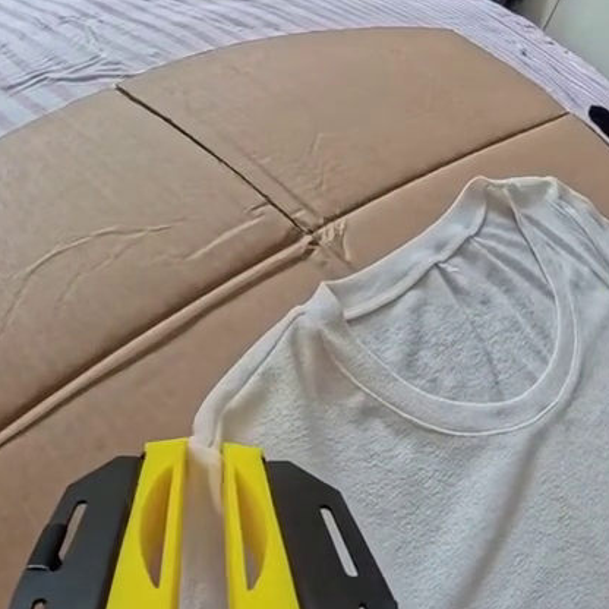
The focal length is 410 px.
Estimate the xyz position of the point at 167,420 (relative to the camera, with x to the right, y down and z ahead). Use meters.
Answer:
(-0.089, 0.074, 0.252)

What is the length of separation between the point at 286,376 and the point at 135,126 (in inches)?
12.86

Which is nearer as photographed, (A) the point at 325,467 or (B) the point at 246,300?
(A) the point at 325,467

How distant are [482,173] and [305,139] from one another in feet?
0.752

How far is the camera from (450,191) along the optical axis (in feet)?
1.538

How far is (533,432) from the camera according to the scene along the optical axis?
1.024 ft

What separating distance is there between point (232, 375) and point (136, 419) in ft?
0.231

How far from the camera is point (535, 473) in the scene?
0.294 m

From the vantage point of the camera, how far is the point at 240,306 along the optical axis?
315 mm

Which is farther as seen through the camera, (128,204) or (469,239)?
(469,239)

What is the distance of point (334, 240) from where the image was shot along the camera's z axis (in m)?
0.377

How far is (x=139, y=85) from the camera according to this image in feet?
1.527

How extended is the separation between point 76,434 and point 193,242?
18.1 cm

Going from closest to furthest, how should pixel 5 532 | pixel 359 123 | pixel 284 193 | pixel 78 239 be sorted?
pixel 5 532 < pixel 78 239 < pixel 284 193 < pixel 359 123

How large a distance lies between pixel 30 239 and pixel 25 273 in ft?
0.124

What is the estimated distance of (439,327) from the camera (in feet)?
1.131

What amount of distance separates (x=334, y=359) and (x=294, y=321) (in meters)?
0.038

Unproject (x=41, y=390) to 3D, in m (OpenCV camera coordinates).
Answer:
(-0.179, 0.050, 0.240)

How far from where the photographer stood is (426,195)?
452 millimetres

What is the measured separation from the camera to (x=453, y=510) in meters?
0.261

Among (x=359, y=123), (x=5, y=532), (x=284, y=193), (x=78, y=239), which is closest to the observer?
(x=5, y=532)

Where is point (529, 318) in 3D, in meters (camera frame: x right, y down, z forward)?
(0.216, 0.000, 0.384)
